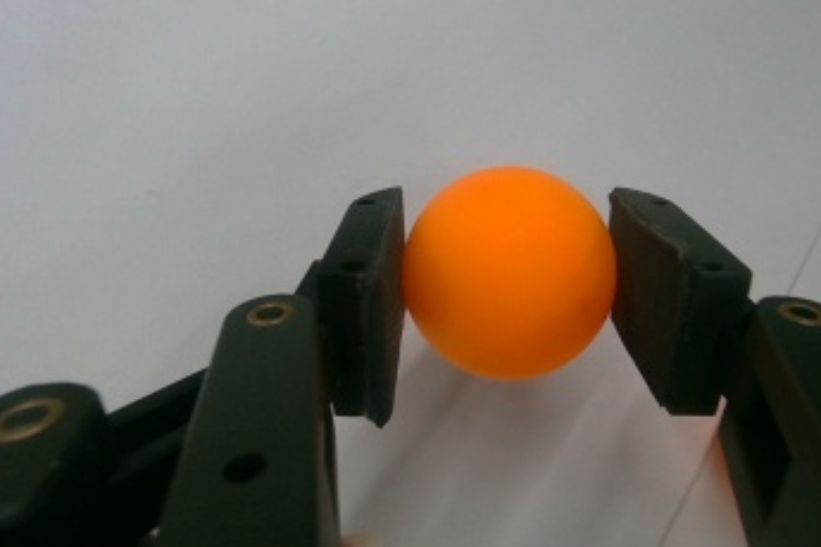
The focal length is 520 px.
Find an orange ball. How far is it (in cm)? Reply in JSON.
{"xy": [510, 265], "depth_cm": 8.9}
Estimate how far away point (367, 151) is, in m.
0.157
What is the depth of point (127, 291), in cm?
13.1
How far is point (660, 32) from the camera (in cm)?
19.3
